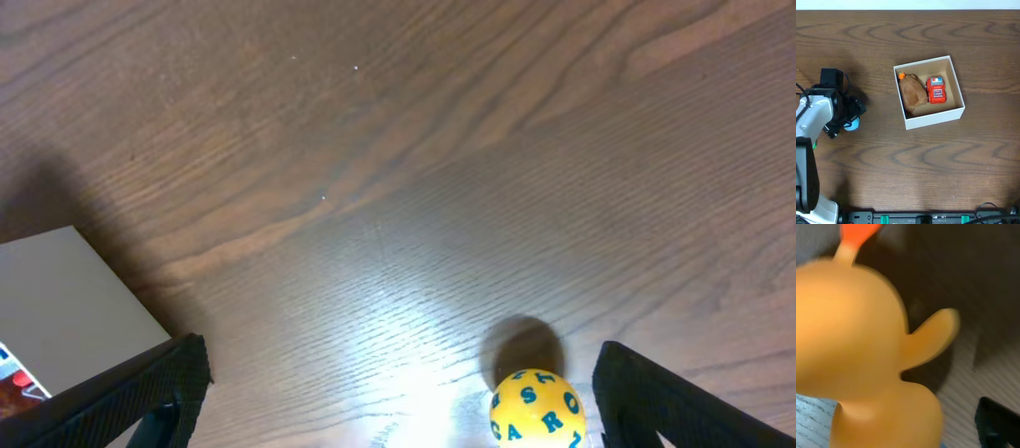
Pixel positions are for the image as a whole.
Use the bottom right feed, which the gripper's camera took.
<question>How much distance separates the camera from the orange toy located at (833, 342), in centimeters?</question>
<answer>6.2 centimetres</answer>
<question>Give the depth of the surface at (985, 262) relative to the camera. (Unit: centimeters)</question>
<answer>9.5 centimetres</answer>
<question>Estimate the camera's range to the surface at (885, 325). (Unit: centimeters)</question>
<answer>6.9 centimetres</answer>
<question>Depth order question: does the surface at (935, 360) come after the surface at (846, 373) going away from the camera? Reply YES or NO.</question>
<answer>YES</answer>
<question>Q: distance between the orange toy located at (833, 342) and the surface at (971, 326), in centimeters?</question>
<answer>7.0 centimetres</answer>
<question>Tell me which of the surface at (895, 262) and the surface at (971, 326) is more distant from the lens.</question>
<answer>The surface at (971, 326)</answer>
<question>I'd like to know the distance between the surface at (935, 360) and the surface at (995, 349). (Unit: centimeters)</question>
<answer>3.3 centimetres</answer>
